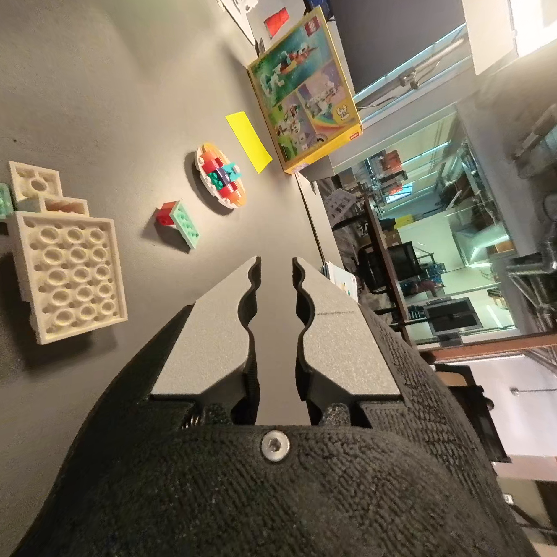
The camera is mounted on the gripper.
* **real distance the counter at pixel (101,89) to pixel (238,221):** 14 cm
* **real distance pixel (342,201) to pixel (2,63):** 250 cm
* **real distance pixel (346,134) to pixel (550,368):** 631 cm
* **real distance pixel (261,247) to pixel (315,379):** 22 cm
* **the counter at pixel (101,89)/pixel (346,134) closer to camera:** the counter at pixel (101,89)
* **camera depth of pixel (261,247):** 28 cm
